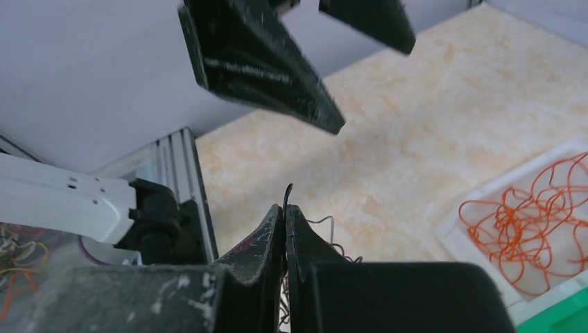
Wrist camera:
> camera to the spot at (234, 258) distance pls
Depth: 8.0 cm.
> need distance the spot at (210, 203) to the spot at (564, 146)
~50.3 cm
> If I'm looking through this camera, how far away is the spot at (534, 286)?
Approximately 32.6 cm.
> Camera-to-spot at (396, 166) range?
Roughly 47.2 cm.
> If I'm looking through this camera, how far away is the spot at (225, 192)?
About 53.7 cm.
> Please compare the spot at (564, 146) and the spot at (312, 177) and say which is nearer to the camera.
That would be the spot at (564, 146).
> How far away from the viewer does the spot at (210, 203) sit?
The depth is 53.1 cm.
